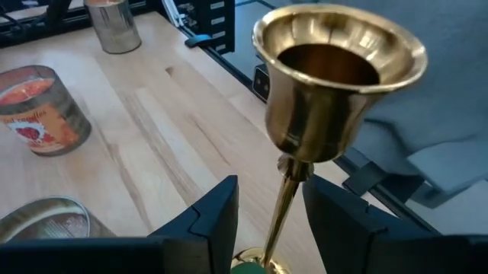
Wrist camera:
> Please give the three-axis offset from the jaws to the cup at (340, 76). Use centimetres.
Right 1.9 centimetres, then up 4.8 centimetres, then back 1.9 centimetres
